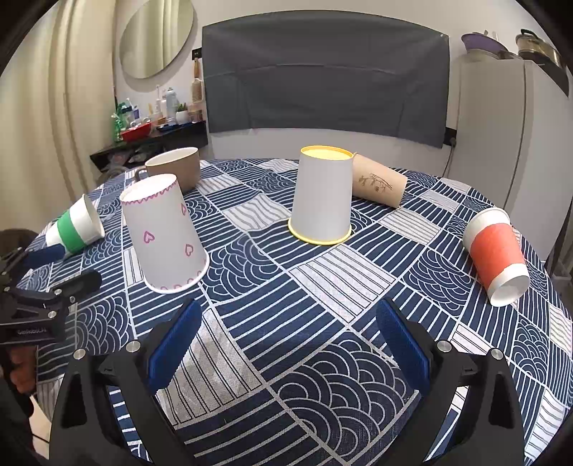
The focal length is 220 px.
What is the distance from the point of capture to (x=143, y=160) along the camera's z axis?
86.5cm

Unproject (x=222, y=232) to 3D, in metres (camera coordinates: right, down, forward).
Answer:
(-0.076, -0.007, 0.257)

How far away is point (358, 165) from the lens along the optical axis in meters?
0.29

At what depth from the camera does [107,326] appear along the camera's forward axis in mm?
140

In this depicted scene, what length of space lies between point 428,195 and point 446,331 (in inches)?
11.83

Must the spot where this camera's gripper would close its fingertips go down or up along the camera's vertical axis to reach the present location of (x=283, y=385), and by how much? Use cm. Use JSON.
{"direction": "down", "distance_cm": 5.7}

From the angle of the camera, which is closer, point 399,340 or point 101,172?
point 399,340

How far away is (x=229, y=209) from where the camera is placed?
303mm

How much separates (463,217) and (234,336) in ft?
1.27

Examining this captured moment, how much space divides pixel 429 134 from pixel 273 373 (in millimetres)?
1107

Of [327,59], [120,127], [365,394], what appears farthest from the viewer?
[120,127]

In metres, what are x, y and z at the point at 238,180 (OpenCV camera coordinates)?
(-0.087, -0.106, 0.391)

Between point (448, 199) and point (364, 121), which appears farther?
point (364, 121)

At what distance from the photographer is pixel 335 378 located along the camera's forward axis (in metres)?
0.12

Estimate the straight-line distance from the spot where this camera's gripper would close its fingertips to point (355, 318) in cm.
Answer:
6.7

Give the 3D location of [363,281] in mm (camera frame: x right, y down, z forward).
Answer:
(71, 39, 190)

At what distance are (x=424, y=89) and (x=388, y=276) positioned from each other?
3.273 feet

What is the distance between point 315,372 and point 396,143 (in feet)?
3.37

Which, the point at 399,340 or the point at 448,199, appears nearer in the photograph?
the point at 399,340

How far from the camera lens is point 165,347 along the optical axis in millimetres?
66

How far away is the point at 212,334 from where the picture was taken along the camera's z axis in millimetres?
148

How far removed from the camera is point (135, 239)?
0.503 ft

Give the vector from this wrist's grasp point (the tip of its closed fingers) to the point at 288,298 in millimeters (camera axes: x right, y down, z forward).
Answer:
(1, 13, 49)

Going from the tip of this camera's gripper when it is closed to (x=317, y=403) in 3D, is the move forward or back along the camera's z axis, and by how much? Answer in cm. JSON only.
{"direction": "back", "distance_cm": 2.3}

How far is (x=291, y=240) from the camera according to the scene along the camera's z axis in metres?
0.24

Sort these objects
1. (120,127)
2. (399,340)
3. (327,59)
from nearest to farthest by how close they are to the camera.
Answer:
1. (399,340)
2. (327,59)
3. (120,127)

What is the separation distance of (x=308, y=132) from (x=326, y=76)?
28.3cm
